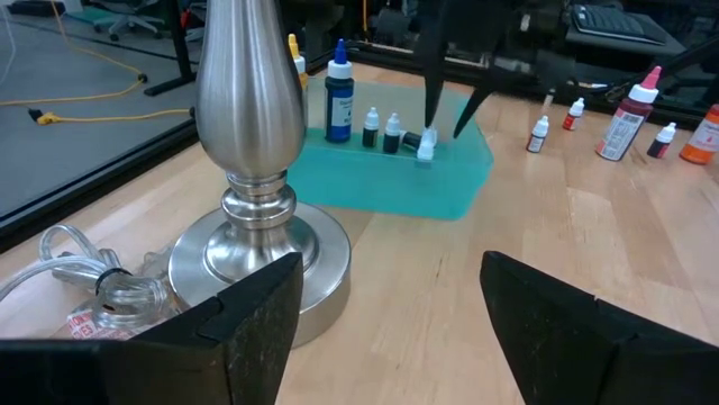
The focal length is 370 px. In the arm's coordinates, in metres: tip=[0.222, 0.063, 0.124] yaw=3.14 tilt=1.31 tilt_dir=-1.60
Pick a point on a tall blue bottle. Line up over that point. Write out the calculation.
Tall blue bottle: at (338, 92)
Where the gripper would land: below the image
Offset right in the image ≈ -0.033 m
Offset up in the image ≈ 0.344 m
Image right, in the arm's axes = (cos(yaw), sin(yaw)) = (cos(3.14), sin(3.14)) = (-1.000, 0.002)
Image up, in the arm's axes = (-sin(yaw), cos(yaw)) = (-0.002, -1.000)
Move = offset right * image right + offset up * image up = -0.033 * (-1.000, 0.002) + 0.344 * (-0.002, -1.000) = (0.032, -0.344) m
Target = tip + move = (0.222, 0.063) + (0.032, -0.344) = (0.254, -0.281) m
Distance to move = sqrt(0.032^2 + (-0.344)^2) = 0.345 m
Lined up already (within 0.02 m)? 0.345 >= 0.02, so no
